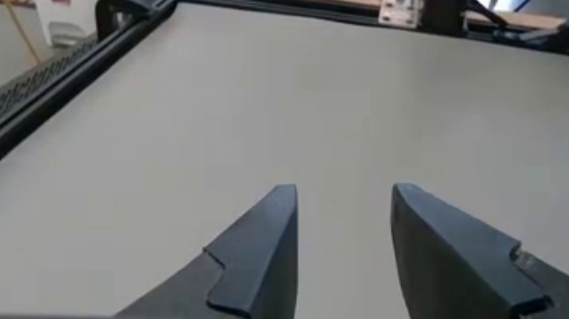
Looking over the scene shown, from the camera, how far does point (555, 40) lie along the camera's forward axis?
0.620 m

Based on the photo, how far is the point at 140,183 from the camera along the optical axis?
1.348 ft

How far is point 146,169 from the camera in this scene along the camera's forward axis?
42.6 centimetres

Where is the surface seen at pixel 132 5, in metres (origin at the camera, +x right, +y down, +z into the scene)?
(-0.187, -0.190, 0.633)

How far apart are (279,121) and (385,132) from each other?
9.9cm

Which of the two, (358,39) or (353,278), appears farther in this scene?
(358,39)

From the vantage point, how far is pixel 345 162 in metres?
0.442

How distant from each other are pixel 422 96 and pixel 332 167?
0.160 meters

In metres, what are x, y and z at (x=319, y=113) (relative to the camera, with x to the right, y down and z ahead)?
(0.034, -0.045, 0.502)

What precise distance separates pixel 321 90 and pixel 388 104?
7.1cm

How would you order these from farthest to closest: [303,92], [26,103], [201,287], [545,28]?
1. [545,28]
2. [303,92]
3. [26,103]
4. [201,287]

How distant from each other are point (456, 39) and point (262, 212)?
0.627 m

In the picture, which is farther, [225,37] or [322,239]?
[225,37]

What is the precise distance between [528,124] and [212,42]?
361 millimetres

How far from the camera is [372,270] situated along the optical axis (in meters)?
0.352

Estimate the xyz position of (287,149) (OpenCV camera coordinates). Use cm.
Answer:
(0.3, -0.9, 45.3)

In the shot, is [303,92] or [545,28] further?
[545,28]

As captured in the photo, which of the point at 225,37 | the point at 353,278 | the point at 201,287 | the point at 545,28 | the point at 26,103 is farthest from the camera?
the point at 545,28

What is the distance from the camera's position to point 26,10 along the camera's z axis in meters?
2.695

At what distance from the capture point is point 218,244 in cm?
7.8

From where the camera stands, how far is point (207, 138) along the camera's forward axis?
0.461m

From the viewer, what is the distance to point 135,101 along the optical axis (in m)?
0.506

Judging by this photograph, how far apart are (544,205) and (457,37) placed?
0.310 meters
